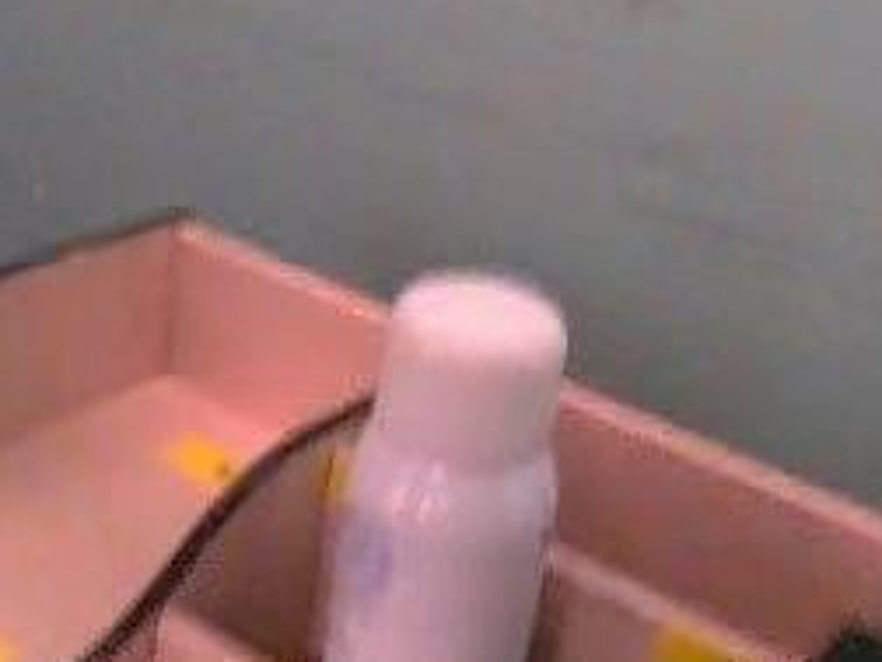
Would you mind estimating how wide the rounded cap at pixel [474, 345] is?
3.4 cm
